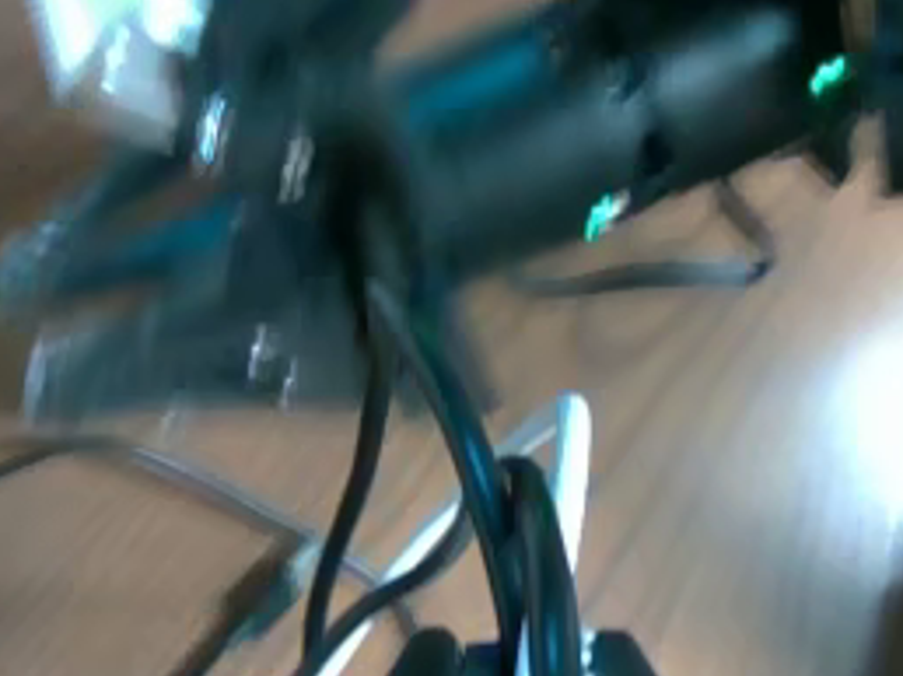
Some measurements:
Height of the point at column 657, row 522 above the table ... 0 cm
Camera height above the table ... 36 cm
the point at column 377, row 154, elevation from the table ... 21 cm
